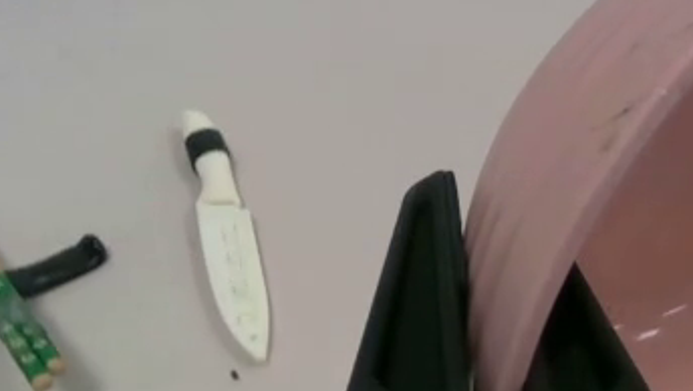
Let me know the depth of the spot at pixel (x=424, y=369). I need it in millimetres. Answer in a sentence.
It's about 81 mm away.

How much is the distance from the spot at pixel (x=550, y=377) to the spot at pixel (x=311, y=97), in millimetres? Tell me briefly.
452 mm or so.

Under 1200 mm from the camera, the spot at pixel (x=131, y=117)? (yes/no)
Yes

